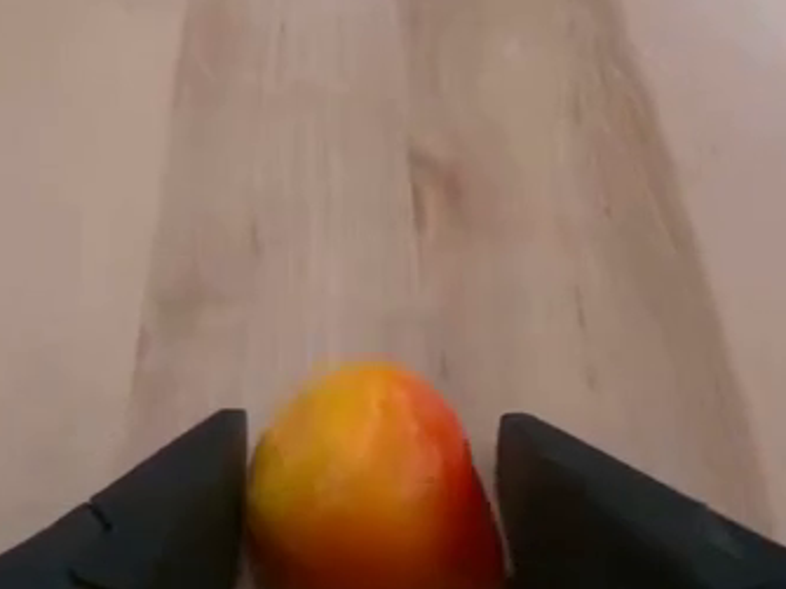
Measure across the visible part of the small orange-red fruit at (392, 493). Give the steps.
Real size ≈ 2.8 cm
Edge pixels: (249, 530), (476, 473)
Apparent size = √((476 - 249)² + (530 - 473)²) = 234 px
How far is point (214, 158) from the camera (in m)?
0.14
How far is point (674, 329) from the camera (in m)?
0.13
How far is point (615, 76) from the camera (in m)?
0.16
